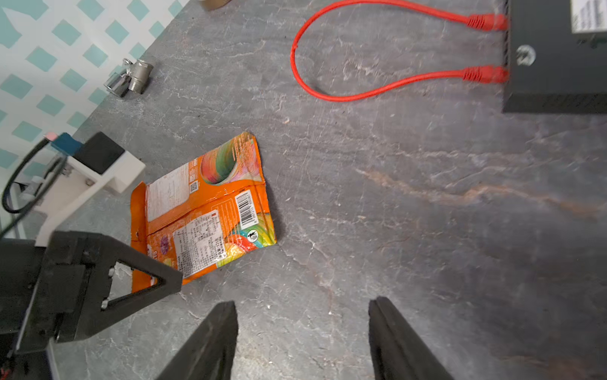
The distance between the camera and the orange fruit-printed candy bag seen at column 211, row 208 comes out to 27.8 cm.
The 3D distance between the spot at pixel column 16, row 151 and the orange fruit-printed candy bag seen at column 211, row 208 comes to 47.9 cm.
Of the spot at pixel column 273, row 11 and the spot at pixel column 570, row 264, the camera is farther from the spot at pixel column 273, row 11.
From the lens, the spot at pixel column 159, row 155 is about 36.5 cm away.
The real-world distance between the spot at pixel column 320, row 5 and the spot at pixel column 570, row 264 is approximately 37.7 cm.
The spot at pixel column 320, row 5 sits 35.1 cm from the camera.
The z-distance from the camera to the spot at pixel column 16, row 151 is 46.2 cm.
